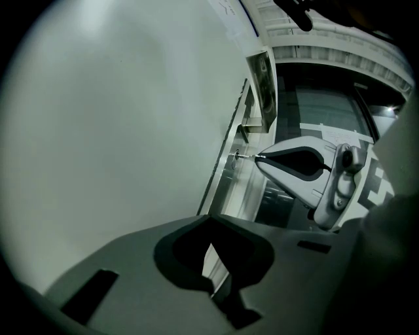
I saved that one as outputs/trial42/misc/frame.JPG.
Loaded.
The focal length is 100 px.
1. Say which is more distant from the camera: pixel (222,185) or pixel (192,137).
Pixel (222,185).
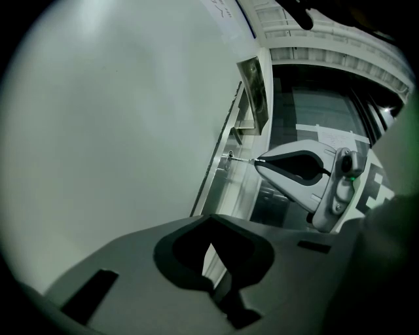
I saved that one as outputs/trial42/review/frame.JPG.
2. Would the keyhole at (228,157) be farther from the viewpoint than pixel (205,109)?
Yes.
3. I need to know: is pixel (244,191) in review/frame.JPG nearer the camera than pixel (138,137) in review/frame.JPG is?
No.
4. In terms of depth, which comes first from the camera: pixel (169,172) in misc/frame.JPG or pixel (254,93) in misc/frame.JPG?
Pixel (169,172) in misc/frame.JPG.
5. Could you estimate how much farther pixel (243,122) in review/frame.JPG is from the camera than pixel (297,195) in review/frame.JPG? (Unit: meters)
0.082 m.
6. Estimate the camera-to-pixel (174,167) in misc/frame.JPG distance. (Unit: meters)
0.097 m.
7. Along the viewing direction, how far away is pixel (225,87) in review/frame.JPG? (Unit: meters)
0.155 m.
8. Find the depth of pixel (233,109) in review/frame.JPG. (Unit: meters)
0.180 m.
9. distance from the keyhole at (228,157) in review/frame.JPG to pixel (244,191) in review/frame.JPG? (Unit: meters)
0.098 m.
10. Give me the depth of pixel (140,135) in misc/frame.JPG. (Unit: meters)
0.067 m.
